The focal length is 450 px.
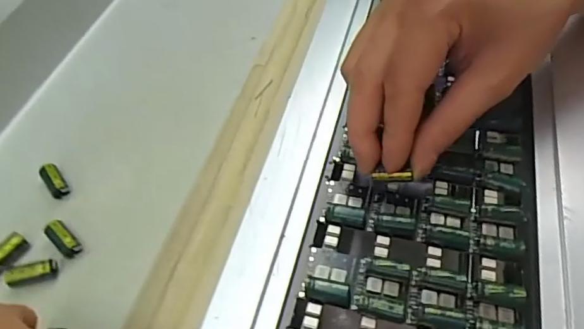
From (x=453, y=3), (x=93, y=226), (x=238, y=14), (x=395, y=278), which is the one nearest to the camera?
(x=453, y=3)

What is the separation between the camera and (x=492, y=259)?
21.9 cm

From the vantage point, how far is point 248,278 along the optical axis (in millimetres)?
216

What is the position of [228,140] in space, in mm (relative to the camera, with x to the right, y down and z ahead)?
(-38, -14, 267)

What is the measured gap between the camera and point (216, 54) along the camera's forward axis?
0.318m

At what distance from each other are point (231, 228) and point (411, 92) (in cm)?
11.1

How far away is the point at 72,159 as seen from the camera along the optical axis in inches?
10.25

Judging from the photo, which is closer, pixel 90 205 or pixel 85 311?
pixel 85 311

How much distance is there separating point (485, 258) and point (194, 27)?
245 mm

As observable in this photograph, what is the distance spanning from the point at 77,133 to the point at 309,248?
0.509 ft

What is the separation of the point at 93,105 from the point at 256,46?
0.379 feet

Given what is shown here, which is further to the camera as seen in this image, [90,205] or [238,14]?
[238,14]

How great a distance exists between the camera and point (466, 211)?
232 millimetres

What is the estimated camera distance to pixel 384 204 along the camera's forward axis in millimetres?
242

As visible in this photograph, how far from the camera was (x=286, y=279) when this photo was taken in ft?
0.722

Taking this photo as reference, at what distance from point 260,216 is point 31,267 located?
112 millimetres

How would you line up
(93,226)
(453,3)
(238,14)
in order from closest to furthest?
(453,3), (93,226), (238,14)

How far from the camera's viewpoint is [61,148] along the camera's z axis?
10.29 inches

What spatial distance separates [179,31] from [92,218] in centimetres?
15.3

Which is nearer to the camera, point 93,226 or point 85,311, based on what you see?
point 85,311

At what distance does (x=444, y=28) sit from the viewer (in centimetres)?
19.6

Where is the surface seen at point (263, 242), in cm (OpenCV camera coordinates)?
(-1.4, 3.9, 22.7)

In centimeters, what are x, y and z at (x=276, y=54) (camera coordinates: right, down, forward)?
(-1.1, -7.5, 30.8)
